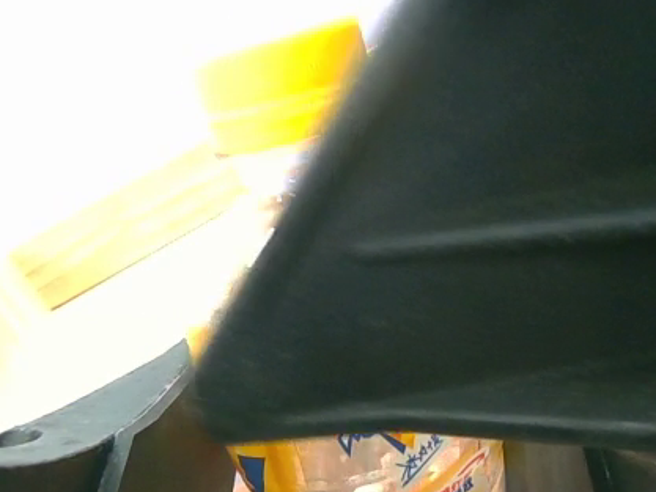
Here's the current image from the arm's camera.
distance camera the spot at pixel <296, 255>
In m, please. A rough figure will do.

The camera is separated from the spot at pixel <296, 255> by 0.07 metres.

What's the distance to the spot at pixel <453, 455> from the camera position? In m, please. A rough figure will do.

From where the picture was taken, the spot at pixel <453, 455> is about 0.10 metres away.

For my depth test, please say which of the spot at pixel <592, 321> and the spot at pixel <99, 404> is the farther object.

When the spot at pixel <592, 321> and the spot at pixel <99, 404> are compared by camera distance, the farther is the spot at pixel <99, 404>.

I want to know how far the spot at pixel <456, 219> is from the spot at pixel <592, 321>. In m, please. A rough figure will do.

As the crow flies, the spot at pixel <456, 219> to the spot at pixel <592, 321> is 0.02 metres.

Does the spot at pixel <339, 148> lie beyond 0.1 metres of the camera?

no

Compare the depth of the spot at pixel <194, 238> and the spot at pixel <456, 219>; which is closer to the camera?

Out of the spot at pixel <194, 238> and the spot at pixel <456, 219>, closest to the camera is the spot at pixel <456, 219>.

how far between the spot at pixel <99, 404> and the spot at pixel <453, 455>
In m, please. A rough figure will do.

A straight line from the spot at pixel <99, 404> to the spot at pixel <453, 455> would be 0.05 metres long.

